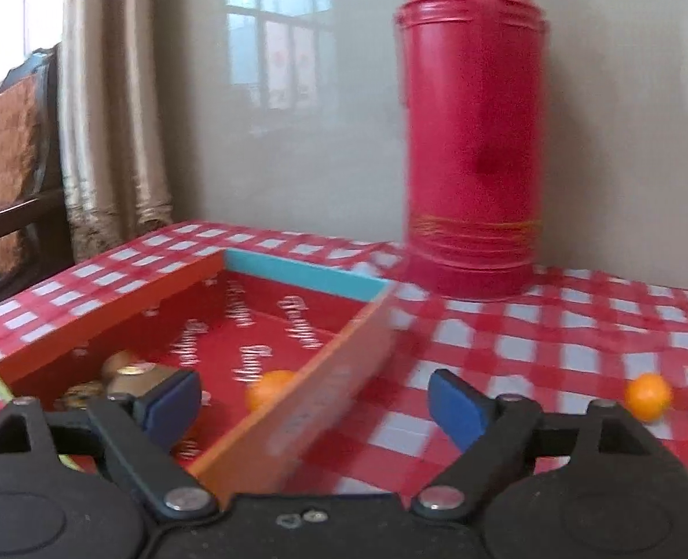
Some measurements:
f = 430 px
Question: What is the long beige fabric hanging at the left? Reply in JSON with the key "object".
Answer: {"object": "curtain"}

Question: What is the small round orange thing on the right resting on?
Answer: It is resting on the red and white checked cloth.

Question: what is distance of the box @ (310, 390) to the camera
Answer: about 22.1 cm

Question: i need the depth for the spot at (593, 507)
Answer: about 5.0 cm

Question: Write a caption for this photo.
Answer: A gripper faces an open box and a tall red container on a checked tablecloth.

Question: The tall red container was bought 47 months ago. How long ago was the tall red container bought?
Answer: The tall red container was bought 47 months ago.

